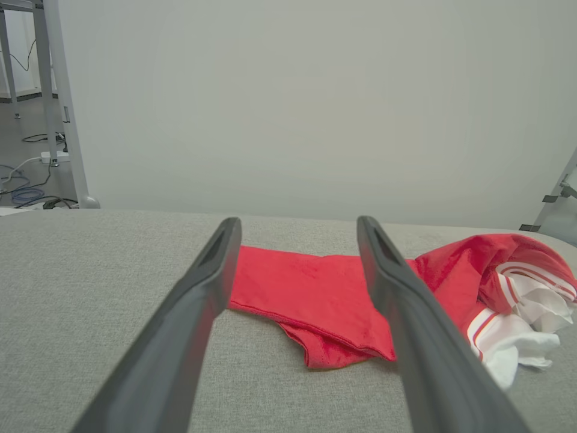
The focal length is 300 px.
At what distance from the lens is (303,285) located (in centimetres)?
33.1

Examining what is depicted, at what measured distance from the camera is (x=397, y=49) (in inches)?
22.22

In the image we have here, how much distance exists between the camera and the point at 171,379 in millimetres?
61

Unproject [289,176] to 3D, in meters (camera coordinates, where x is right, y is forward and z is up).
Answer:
(0.002, 0.701, 0.096)

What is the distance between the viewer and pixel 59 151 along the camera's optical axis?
146.2cm

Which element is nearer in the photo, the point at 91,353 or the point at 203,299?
the point at 203,299

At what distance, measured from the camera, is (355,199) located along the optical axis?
738mm

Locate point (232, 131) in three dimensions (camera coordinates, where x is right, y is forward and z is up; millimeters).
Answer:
(-123, 640, 188)

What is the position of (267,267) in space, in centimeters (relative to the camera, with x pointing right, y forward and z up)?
(-2.5, 34.5, -6.0)

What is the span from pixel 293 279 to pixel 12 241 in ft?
1.175

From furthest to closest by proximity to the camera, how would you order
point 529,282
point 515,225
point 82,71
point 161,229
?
point 515,225 → point 82,71 → point 161,229 → point 529,282

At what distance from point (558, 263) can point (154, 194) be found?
2.453 ft

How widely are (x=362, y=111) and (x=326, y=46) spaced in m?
0.152

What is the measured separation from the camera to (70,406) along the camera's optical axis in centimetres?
20.6

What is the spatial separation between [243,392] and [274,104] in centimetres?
53.5

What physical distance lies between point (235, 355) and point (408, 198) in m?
0.621

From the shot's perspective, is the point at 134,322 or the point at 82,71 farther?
the point at 82,71

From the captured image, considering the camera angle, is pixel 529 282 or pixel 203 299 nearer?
pixel 203 299

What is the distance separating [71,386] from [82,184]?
0.616m

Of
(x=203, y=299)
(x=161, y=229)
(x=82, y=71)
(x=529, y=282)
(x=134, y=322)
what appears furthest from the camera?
(x=82, y=71)

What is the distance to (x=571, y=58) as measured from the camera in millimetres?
581

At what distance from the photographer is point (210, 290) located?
0.078 metres

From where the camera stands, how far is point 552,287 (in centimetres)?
31.6
